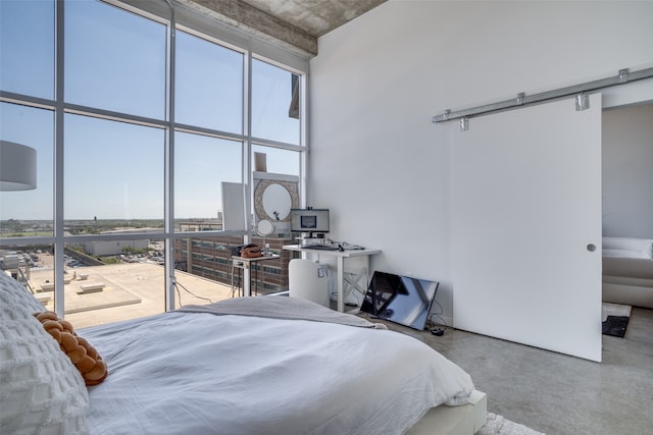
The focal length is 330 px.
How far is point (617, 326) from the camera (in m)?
3.291
